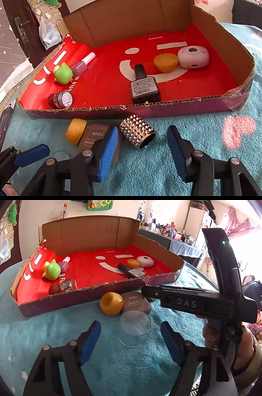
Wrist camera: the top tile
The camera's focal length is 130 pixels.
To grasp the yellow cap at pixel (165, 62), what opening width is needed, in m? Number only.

0.037

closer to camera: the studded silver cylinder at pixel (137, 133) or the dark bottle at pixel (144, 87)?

studded silver cylinder

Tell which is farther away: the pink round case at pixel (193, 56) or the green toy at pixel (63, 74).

green toy

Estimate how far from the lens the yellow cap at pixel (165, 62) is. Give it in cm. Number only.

18.8

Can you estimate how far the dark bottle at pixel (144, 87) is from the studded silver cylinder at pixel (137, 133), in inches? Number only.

2.3

